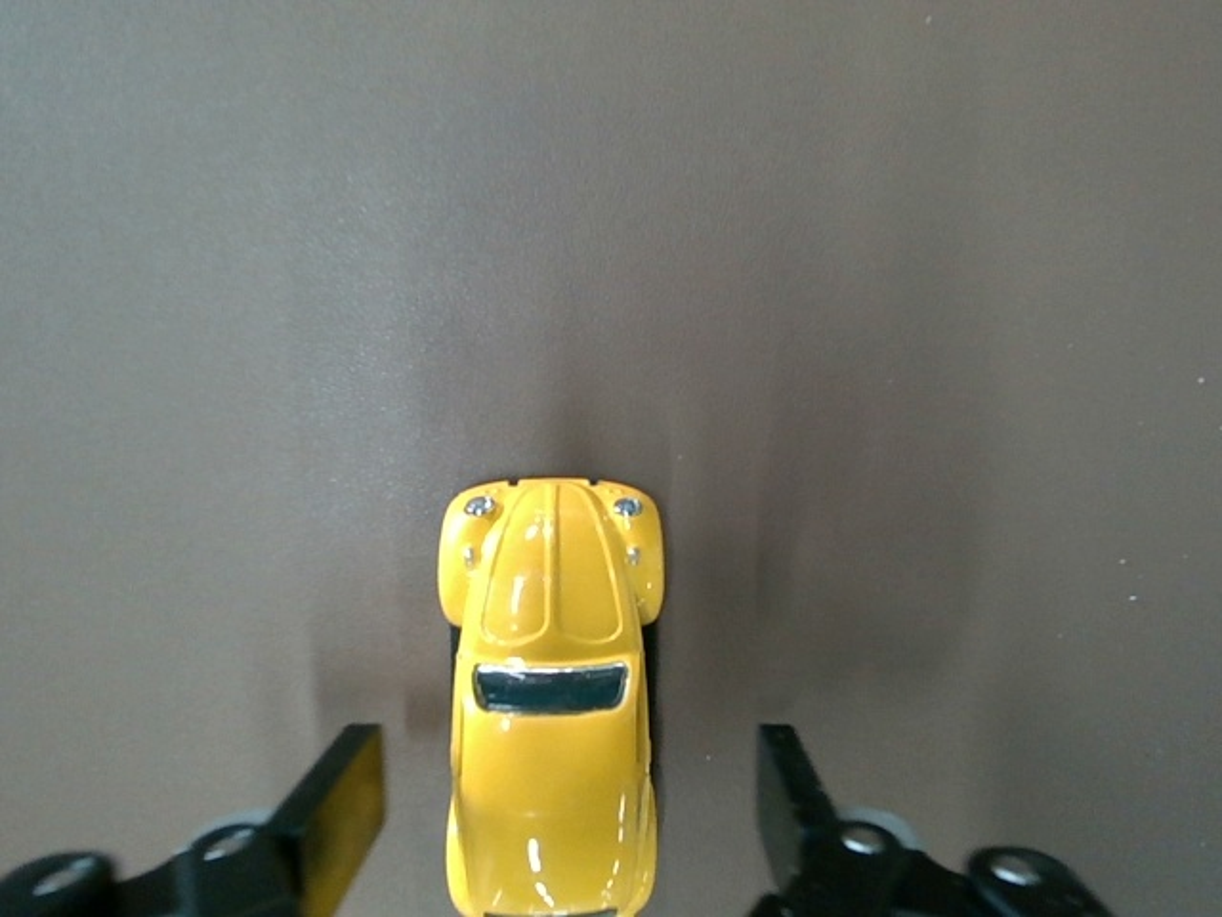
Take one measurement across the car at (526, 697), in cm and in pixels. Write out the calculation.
Physical span ≈ 3.9 cm
Edges: (453, 697), (648, 697)
Span in pixels = 648 − 453 = 195 px
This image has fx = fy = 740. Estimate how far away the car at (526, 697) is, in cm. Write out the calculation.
Distance = focal length × physical span / span in pixels = 740 × 3.9 / 195 = 14.8 cm
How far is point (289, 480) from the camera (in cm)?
16.6
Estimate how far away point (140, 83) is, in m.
0.16
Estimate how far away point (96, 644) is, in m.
0.17
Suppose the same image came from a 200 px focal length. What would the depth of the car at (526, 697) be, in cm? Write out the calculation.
Distance = focal length × physical span / span in pixels = 200 × 3.9 / 195 = 4.0 cm
